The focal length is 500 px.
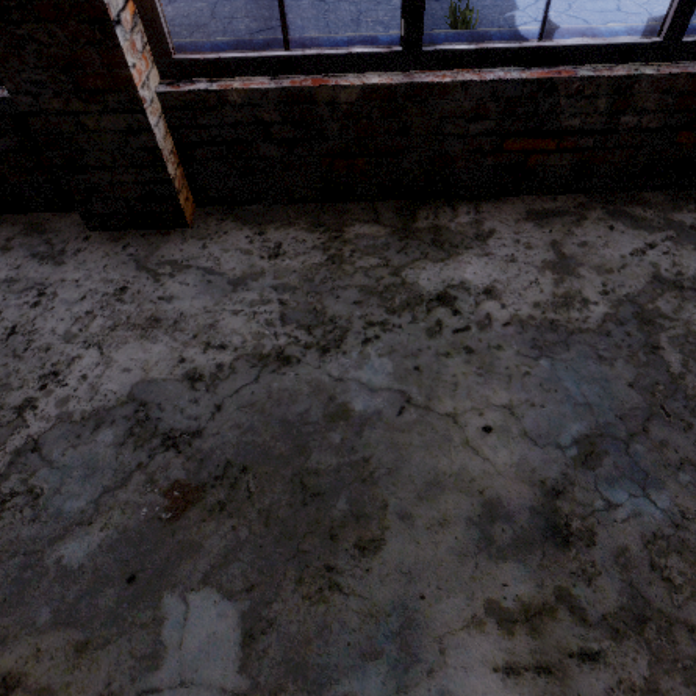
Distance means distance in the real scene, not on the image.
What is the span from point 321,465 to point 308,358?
552 mm

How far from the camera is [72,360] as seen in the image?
8.05 ft

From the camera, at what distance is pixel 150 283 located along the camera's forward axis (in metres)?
2.75

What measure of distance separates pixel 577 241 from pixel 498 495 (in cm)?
163

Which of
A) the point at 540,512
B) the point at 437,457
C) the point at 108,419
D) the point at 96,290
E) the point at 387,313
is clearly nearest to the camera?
the point at 540,512

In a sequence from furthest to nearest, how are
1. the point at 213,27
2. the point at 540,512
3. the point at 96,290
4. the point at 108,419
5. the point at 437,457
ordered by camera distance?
the point at 213,27 > the point at 96,290 > the point at 108,419 > the point at 437,457 > the point at 540,512

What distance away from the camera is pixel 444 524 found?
6.13 ft

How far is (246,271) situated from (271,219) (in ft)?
1.48

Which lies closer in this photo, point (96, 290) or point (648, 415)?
point (648, 415)

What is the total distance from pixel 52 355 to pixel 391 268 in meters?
1.76

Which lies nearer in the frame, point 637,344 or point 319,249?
point 637,344

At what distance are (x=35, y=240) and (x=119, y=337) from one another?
3.40ft

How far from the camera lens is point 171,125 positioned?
2.74 metres

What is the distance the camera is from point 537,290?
8.49 ft

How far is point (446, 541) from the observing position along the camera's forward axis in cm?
183

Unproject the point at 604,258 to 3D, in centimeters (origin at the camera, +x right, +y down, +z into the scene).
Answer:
(141, -48, 271)

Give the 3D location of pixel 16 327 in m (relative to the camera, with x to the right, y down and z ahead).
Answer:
(-1.68, -0.10, 2.60)

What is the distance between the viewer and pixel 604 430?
2.07 metres

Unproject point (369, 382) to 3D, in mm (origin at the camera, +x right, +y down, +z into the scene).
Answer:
(104, 161, 2285)

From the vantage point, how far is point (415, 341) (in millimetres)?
2418

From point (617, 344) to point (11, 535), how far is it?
8.86ft

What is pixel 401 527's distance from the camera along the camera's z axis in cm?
187

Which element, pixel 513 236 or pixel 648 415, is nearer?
pixel 648 415
